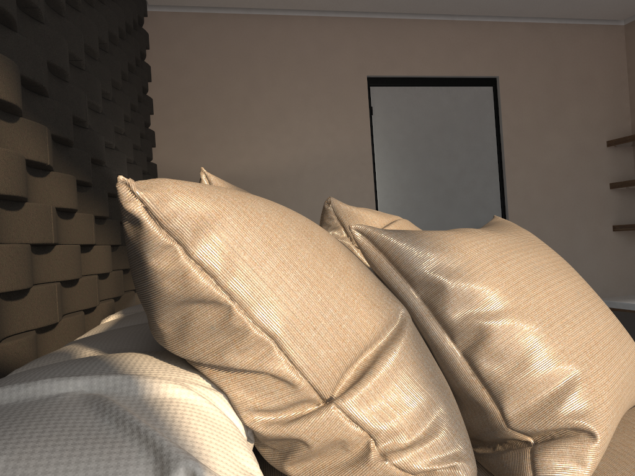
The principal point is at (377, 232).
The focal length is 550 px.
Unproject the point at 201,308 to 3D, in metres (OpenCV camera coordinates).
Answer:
(-0.21, 0.09, 0.64)

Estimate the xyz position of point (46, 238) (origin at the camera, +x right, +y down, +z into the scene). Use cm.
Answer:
(-81, 2, 134)

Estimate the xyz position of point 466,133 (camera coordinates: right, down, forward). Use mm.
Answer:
(652, -729, 4012)

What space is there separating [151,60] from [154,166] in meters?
0.74

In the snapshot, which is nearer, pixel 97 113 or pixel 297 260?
pixel 297 260

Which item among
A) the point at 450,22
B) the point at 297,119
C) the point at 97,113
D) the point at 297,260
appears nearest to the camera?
the point at 297,260

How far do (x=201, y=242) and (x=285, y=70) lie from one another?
129 inches

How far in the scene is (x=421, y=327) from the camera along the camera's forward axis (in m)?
0.80

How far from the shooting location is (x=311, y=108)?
370 cm

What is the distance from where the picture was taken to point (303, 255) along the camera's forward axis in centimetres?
70

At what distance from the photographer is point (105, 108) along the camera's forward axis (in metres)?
2.20

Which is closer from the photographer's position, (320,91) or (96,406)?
(96,406)

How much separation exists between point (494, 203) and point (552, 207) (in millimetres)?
452

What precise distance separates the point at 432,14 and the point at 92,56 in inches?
101

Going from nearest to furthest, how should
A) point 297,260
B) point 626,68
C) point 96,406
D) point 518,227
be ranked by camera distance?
point 96,406, point 297,260, point 518,227, point 626,68

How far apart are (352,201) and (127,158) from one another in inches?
62.5

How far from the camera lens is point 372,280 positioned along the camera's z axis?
2.57 feet

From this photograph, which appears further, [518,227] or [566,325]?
[518,227]

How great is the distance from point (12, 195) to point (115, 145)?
1.30 metres

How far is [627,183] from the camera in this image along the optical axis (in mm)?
4059

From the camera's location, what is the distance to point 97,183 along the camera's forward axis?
1992mm

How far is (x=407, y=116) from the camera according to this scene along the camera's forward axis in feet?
12.8

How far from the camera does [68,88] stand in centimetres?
166
